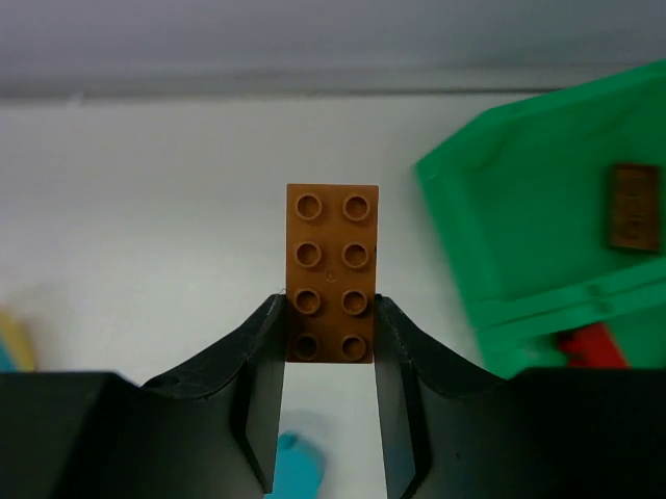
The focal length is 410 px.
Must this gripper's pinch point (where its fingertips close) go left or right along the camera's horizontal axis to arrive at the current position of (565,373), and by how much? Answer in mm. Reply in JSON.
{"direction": "right", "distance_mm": 20}

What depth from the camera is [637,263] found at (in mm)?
283

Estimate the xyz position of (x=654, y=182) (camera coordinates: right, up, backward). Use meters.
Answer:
(0.233, 0.047, -0.291)

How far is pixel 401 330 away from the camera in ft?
0.349

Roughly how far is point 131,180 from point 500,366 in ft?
0.983

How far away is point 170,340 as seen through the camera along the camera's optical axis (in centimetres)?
29.6

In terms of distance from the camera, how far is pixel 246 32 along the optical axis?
336 mm

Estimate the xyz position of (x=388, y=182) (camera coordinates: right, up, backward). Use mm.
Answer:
(45, 49, -309)

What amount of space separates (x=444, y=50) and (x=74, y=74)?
1.031 feet

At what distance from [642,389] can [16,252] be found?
39.3 cm

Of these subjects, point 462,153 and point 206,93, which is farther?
point 206,93

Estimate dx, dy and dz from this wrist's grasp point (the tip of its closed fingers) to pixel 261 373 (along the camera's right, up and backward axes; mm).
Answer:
(-16, -9, 52)

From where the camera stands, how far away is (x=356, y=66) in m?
0.336

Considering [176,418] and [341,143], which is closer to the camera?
[176,418]

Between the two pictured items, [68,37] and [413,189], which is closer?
[413,189]

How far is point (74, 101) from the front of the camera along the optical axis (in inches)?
13.43

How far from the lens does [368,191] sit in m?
0.134

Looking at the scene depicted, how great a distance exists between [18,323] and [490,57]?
0.424 m

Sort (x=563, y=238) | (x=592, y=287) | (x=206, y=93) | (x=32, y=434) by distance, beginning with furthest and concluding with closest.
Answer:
(x=206, y=93)
(x=563, y=238)
(x=592, y=287)
(x=32, y=434)

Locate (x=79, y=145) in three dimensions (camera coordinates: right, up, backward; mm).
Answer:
(-205, 84, -332)

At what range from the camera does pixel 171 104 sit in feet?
1.097

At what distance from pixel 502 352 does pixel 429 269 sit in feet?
0.240

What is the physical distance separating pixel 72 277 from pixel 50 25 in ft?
0.704

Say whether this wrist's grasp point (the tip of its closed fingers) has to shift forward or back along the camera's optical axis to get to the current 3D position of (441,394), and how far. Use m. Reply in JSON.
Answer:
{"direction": "back", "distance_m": 0.092}

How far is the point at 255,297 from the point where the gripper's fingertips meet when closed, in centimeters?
15.9

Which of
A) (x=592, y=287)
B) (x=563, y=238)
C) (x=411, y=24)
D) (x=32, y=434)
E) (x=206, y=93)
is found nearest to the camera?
(x=32, y=434)

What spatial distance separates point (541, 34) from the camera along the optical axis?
0.311 meters
